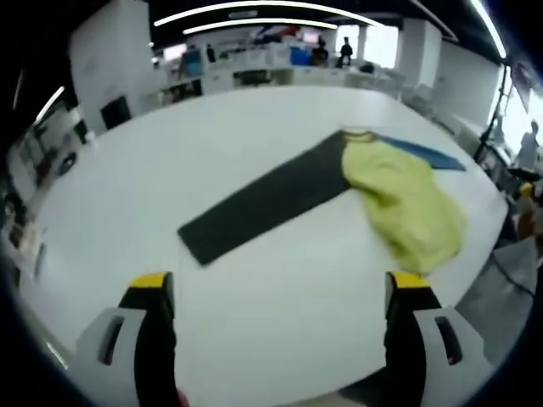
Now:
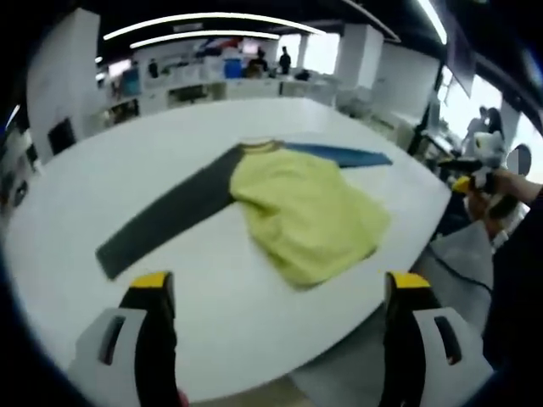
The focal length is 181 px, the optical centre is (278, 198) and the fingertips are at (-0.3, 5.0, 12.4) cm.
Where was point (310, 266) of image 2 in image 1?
[422, 258]
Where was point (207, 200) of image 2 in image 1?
[320, 184]
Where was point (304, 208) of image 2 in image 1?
[411, 202]
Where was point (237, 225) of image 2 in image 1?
[356, 212]
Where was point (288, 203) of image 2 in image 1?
[403, 195]
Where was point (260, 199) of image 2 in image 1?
[380, 188]
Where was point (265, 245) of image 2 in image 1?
[389, 234]
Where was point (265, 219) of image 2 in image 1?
[387, 208]
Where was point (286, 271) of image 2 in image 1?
[403, 261]
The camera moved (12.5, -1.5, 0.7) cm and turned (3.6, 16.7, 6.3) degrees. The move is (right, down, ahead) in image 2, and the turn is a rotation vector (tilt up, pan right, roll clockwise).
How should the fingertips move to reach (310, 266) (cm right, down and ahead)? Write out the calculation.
In image 1: (422, 258)
Lens distortion: too large to triangulate
Depth ≈ 26.9 cm
Right of the camera ≈ 5.2 cm
Down from the camera ≈ 10.7 cm
From the fingertips = (right, down, depth) - fingertips = (5.2, 10.7, 26.9) - (-0.3, 5.0, 12.4) = (5.5, 5.7, 14.5) cm
If I closed now, would that point be between the fingertips? no
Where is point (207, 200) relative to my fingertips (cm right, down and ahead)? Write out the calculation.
In image 1: (320, 184)
Lens distortion: too large to triangulate
Depth ≈ 34.9 cm
Right of the camera ≈ -14.5 cm
Down from the camera ≈ 0.3 cm
From the fingertips = (right, down, depth) - fingertips = (-14.5, 0.3, 34.9) - (-0.3, 5.0, 12.4) = (-14.2, -4.7, 22.5) cm
If I closed now, would that point be between the fingertips? no
